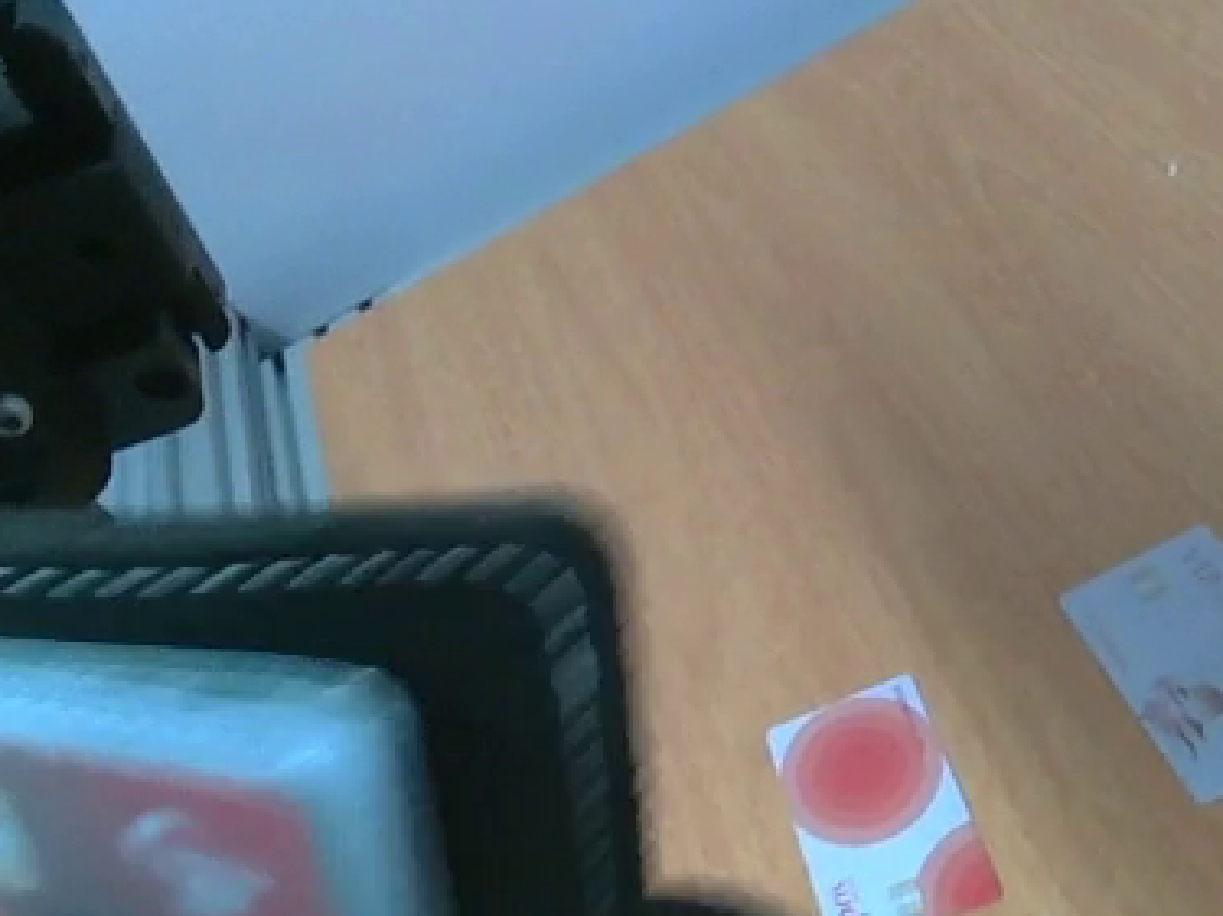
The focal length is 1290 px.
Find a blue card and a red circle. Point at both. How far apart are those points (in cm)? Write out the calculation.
Blue card: pixel (1185, 630), depth ≈ 40.4 cm
Red circle: pixel (865, 761), depth ≈ 42.4 cm
Difference across the image ≈ 10.7 cm
Depth difference = 42.4 − 40.4 = 2.0 cm
Straight-line distance = √(difference across the image² + depth difference²) = √(10.7² + 2.0²) = 10.9 cm
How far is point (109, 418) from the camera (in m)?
0.21
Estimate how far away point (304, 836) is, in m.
0.09
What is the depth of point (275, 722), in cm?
8.9
